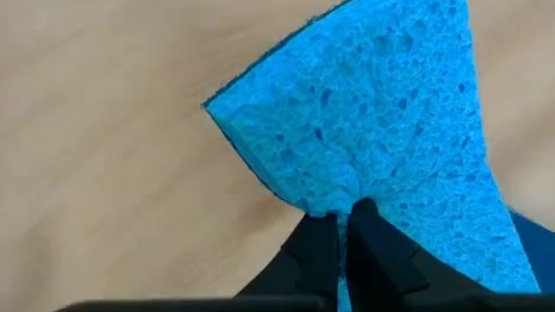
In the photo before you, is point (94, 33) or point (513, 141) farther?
point (513, 141)

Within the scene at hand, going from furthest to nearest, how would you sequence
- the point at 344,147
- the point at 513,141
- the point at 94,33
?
1. the point at 513,141
2. the point at 94,33
3. the point at 344,147

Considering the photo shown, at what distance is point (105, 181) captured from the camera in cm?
16.1

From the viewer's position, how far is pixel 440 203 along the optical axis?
4.34 inches

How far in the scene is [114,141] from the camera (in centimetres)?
15.7

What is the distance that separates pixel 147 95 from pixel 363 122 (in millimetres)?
94

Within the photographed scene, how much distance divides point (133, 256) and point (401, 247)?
0.13 m

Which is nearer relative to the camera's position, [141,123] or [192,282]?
[141,123]

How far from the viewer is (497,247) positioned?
0.11m

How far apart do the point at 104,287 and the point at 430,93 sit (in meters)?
0.15

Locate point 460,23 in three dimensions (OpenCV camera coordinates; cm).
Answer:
(4.9, -3.6, 10.0)

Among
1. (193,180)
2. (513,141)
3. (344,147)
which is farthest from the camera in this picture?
(513,141)

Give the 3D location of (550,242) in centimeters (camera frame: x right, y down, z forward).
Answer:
(14.5, 4.6, 19.7)

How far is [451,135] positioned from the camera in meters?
0.11

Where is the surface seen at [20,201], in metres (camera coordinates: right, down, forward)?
(-0.101, 0.018, 0.157)

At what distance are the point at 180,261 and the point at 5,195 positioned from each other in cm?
7.3

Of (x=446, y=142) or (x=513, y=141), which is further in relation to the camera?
(x=513, y=141)

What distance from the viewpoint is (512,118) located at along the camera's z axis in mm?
186

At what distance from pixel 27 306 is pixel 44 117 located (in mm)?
82

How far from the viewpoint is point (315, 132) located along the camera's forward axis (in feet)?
0.31

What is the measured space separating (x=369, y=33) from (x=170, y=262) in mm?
132

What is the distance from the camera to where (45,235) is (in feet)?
0.53

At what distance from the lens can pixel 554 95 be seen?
7.34 inches
